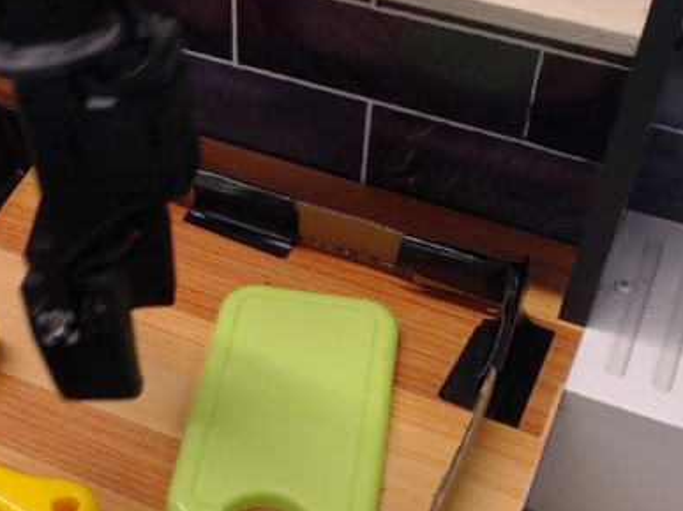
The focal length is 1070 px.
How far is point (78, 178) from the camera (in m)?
0.319
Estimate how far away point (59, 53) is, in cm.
29.6
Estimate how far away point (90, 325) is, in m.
0.316
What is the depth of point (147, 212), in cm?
37.1
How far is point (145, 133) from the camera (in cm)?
30.9
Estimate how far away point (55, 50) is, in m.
0.298
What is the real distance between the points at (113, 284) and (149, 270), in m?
0.075
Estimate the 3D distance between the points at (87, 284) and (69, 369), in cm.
4.0
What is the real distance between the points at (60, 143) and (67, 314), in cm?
5.1
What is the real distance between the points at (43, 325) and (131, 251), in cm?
7.0
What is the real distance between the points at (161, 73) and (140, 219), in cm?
8.3
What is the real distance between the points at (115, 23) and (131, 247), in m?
0.092
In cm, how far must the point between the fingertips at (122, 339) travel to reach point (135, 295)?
2.7
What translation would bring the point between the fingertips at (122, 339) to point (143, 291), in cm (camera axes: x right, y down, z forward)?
0.6, -1.6, 2.1
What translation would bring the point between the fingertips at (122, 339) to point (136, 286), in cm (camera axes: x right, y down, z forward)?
0.3, -1.8, 2.0
